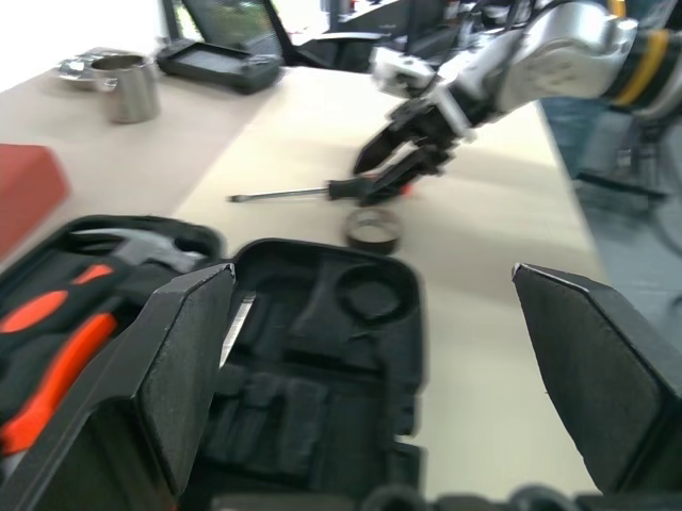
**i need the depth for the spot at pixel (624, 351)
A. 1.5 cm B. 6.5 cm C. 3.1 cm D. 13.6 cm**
B.

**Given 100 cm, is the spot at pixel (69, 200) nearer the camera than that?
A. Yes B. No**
A.

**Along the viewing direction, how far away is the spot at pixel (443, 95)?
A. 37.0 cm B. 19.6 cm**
A.

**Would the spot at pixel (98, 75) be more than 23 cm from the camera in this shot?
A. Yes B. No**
A.

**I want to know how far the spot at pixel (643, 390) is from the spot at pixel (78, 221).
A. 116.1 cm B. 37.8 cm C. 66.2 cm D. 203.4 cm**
B.

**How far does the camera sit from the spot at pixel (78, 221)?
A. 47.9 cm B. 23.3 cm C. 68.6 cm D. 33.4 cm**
D.

